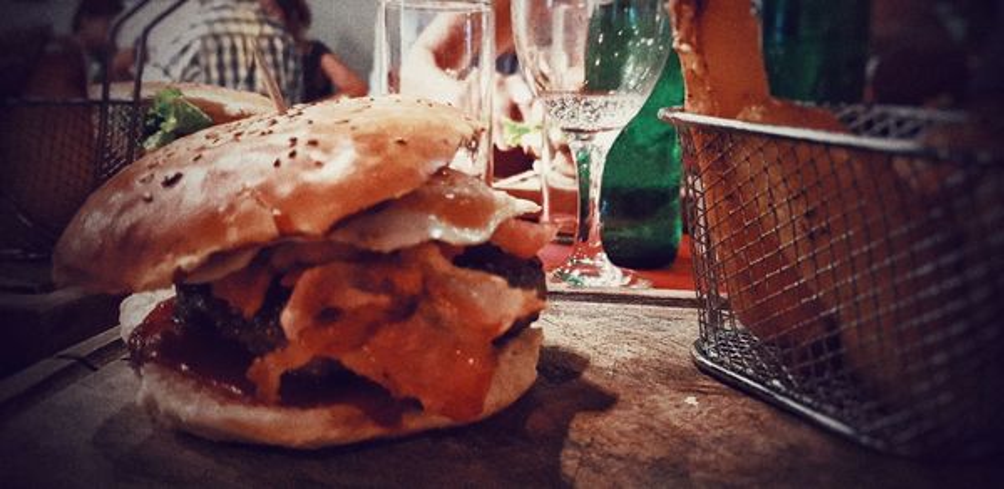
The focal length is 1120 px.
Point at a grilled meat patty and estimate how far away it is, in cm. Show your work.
Pixel: (278, 295)
Endpoints: (181, 322), (542, 272)
Apparent size = sqrt((542 - 181)^2 + (322 - 272)^2) = 364 px
Actual size ≈ 10.5 cm
Distance = focal length * actual size / apparent size = 1120 * 10.5 / 364 = 32.3 cm
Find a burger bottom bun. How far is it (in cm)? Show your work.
Pixel: (310, 422)
Endpoints: (149, 412), (527, 389)
Apparent size = sqrt((527 - 149)^2 + (412 - 389)^2) = 379 px
Actual size ≈ 9.9 cm
Distance = focal length * actual size / apparent size = 1120 * 9.9 / 379 = 29.3 cm
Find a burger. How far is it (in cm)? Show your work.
Pixel: (315, 275)
Endpoints: (54, 258), (542, 288)
Apparent size = sqrt((542 - 54)^2 + (288 - 258)^2) = 489 px
Actual size ≈ 13.1 cm
Distance = focal length * actual size / apparent size = 1120 * 13.1 / 489 = 30.0 cm
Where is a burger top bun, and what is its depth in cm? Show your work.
Pixel: (255, 188)
Endpoints: (54, 255), (466, 118)
Apparent size = sqrt((466 - 54)^2 + (255 - 118)^2) = 434 px
Actual size ≈ 11.5 cm
Distance = focal length * actual size / apparent size = 1120 * 11.5 / 434 = 29.7 cm
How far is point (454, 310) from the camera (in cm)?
30.5
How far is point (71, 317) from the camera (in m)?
0.426
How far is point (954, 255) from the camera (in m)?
0.254
